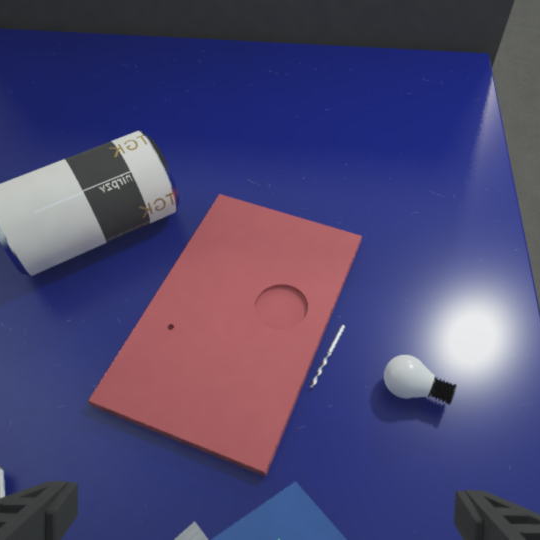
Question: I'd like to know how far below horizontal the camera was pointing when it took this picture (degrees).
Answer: Roughly 54 degrees

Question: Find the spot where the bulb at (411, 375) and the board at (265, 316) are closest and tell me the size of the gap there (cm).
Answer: Roughly 4.7 cm

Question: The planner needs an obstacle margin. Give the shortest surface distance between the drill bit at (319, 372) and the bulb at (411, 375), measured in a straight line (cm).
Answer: Roughly 3.8 cm

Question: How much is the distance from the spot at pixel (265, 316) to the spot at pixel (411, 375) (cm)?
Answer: Roughly 10.8 cm

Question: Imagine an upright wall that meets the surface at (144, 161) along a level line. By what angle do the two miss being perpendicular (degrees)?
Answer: Roughly 28 degrees

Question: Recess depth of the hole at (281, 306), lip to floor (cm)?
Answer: Roughly 0.4 cm

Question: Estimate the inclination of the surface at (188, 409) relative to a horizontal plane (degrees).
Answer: Roughly 0 degrees

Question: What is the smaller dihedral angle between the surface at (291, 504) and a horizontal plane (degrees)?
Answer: Roughly 34 degrees

